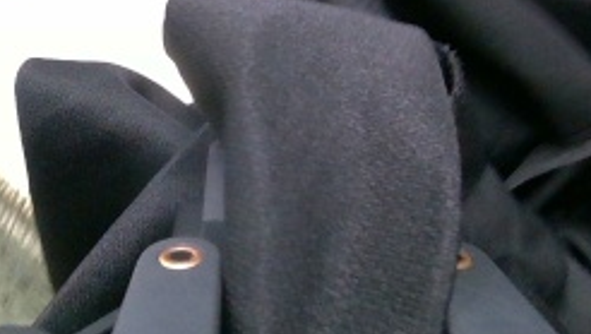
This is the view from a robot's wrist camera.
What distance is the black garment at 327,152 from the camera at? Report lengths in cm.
~7.7 cm
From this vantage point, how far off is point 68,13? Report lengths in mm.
~391 mm
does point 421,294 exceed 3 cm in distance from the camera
Yes
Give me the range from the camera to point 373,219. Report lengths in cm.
~7.3 cm
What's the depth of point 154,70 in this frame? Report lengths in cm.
~36.6 cm
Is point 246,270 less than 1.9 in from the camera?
No
